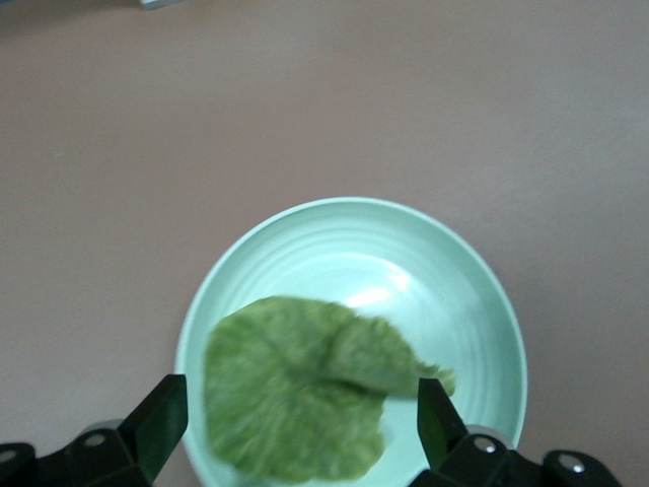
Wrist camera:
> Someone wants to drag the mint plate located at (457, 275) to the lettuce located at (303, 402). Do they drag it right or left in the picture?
left
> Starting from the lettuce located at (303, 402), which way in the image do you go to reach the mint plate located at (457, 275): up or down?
up
